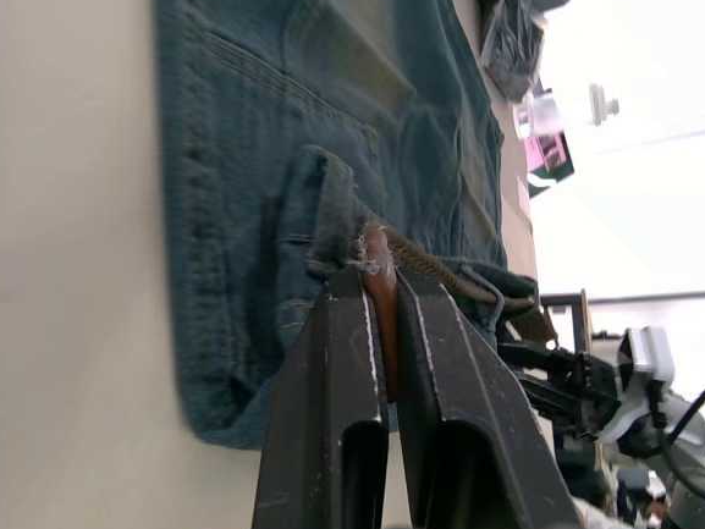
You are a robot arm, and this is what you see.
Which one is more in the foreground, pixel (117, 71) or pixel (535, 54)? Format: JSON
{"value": "pixel (117, 71)"}
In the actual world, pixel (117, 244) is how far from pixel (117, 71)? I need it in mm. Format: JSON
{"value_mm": 50}
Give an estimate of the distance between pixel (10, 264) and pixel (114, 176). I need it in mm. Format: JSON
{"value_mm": 37}
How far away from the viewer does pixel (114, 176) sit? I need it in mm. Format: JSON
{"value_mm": 128}
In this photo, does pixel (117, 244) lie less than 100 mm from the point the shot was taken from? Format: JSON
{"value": false}
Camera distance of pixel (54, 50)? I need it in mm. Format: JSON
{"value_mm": 116}
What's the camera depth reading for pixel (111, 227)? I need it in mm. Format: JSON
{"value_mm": 126}
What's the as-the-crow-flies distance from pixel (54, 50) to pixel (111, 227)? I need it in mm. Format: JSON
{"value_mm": 46}
